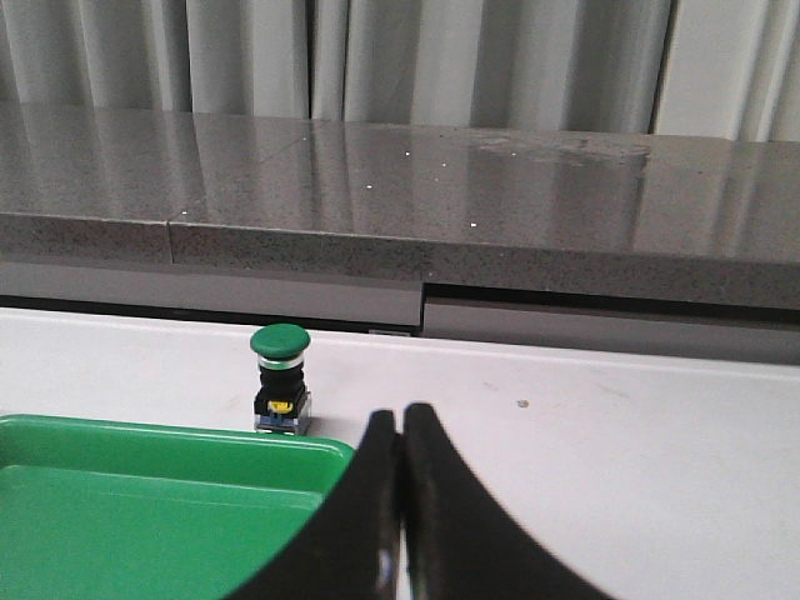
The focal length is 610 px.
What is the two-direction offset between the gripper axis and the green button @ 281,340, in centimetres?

left by 7.8, down by 10.1

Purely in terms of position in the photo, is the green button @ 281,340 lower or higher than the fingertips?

higher

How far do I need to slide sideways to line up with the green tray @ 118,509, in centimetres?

left by 16.6

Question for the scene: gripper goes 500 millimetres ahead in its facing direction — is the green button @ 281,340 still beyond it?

no

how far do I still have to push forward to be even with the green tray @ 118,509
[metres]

0.193

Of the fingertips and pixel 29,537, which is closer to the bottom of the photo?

pixel 29,537

